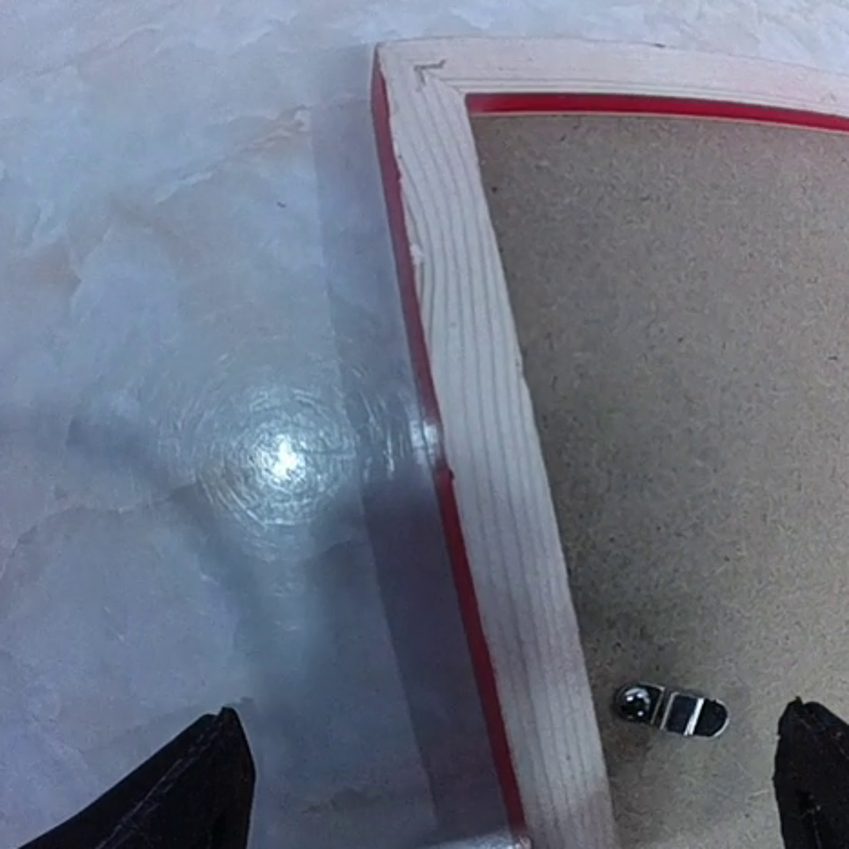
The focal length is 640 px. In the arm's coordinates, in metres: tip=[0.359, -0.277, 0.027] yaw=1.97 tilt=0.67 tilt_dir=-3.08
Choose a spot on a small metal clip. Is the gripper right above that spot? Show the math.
Small metal clip: pixel (675, 711)
Going straight down, the gripper lands at: (509, 753)
Gap right in the picture ≈ 0.033 m
Gap up in the picture ≈ 0.002 m
Picture right, in the arm's axes = (cos(yaw), sin(yaw)) = (cos(1.97), sin(1.97)) = (-0.389, 0.921)
Picture up, in the arm's axes = (-sin(yaw), cos(yaw)) = (-0.921, -0.389)
Move = gap right × picture right + gap up × picture up = 0.033 × (-0.389, 0.921) + 0.002 × (-0.921, -0.389) = (-0.015, 0.030) m
New position = tip + move = (0.359, -0.277) + (-0.015, 0.030) = (0.344, -0.247) m
Distance to move = √((-0.015)² + 0.030²) = 0.034 m
Lined up (within 0.02 m)? 0.034 ≥ 0.02, so no
